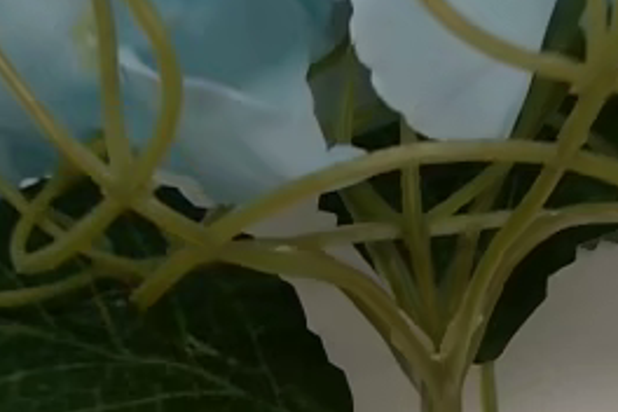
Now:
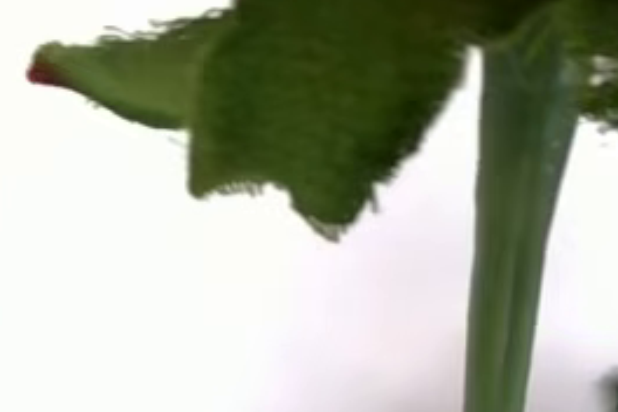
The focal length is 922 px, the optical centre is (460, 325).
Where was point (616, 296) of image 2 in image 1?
out of view
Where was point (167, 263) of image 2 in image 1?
out of view
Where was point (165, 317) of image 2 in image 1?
out of view
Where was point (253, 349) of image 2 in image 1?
out of view
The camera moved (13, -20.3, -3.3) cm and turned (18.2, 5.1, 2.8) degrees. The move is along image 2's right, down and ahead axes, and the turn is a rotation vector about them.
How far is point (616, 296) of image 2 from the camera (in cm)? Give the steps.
In image 1: out of view, so can't triangulate
Estimated depth ≈ 31.7 cm
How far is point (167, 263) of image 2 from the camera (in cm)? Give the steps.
In image 1: out of view, so can't triangulate
Estimated depth ≈ 26.5 cm
